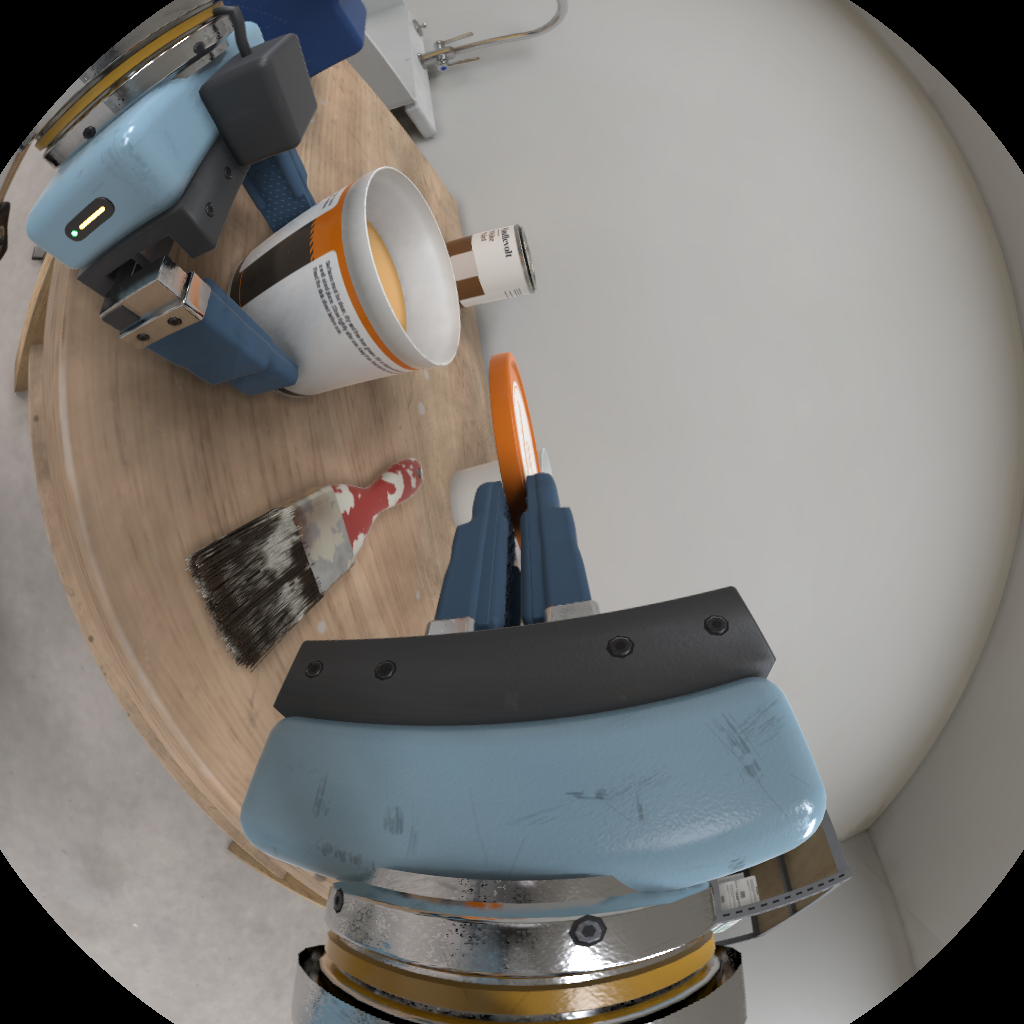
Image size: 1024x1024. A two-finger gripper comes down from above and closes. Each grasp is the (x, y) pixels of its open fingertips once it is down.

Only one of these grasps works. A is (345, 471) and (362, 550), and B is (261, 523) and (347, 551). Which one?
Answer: A

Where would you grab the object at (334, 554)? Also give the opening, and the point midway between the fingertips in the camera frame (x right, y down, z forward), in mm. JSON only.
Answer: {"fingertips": [[326, 466], [357, 565]], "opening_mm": 65, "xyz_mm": [-104, 3, 209]}

